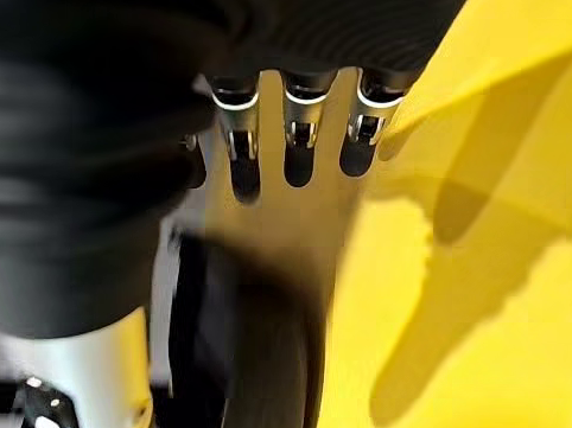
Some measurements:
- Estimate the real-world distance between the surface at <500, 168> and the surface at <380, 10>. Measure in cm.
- roughly 12 cm
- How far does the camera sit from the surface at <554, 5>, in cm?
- roughly 16 cm
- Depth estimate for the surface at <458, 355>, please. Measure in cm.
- roughly 16 cm
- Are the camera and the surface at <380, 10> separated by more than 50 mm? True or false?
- true
